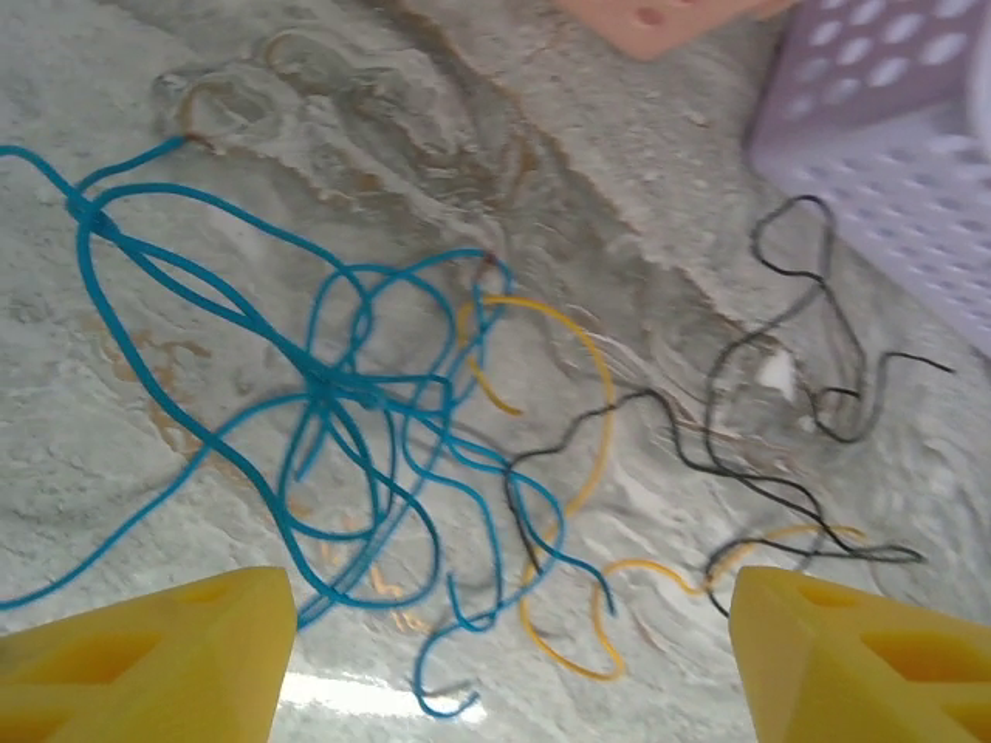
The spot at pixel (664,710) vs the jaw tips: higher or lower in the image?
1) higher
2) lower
2
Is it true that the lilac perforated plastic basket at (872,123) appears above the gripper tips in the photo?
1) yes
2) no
1
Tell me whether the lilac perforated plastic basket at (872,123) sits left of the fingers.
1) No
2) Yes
1
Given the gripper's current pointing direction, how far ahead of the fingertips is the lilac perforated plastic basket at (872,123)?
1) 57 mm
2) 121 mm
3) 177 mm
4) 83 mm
2
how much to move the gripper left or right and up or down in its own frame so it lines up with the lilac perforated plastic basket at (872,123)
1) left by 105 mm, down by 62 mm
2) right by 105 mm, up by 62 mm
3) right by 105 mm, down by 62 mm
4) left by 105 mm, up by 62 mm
2
